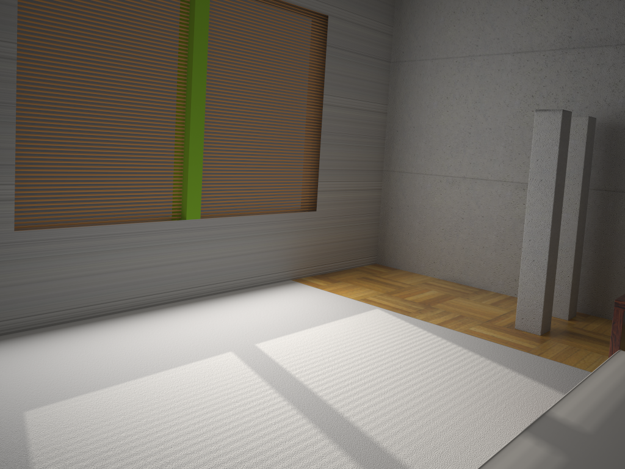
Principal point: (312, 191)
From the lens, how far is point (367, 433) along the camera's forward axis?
251 centimetres

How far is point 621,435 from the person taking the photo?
62.7 inches

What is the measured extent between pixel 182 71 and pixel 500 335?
126 inches

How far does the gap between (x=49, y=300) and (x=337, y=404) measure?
2.10 m

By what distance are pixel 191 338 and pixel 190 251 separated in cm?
97

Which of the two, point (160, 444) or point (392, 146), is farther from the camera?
point (392, 146)

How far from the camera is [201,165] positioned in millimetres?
4388

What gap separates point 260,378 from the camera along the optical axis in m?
3.02

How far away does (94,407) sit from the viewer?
2594 millimetres

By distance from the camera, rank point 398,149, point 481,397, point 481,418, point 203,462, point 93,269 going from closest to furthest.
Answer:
point 203,462 < point 481,418 < point 481,397 < point 93,269 < point 398,149

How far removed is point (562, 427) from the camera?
1620mm

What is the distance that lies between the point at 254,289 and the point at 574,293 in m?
2.74

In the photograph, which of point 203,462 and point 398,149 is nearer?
point 203,462

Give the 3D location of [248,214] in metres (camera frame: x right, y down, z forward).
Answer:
(-0.61, 0.22, 5.09)

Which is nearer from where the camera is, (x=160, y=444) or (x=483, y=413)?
(x=160, y=444)

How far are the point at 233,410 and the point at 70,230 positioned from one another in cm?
181

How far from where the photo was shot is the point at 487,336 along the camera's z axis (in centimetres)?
397

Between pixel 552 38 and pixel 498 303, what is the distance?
2445 mm

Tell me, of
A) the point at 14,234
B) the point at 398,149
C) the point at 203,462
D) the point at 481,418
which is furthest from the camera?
the point at 398,149

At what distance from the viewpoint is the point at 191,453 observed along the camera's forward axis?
2.26m

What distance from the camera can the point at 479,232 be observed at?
212 inches

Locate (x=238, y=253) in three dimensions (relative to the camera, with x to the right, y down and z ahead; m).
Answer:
(-0.65, 0.55, 4.76)

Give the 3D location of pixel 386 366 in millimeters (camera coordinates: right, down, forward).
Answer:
(450, 1072, 3299)
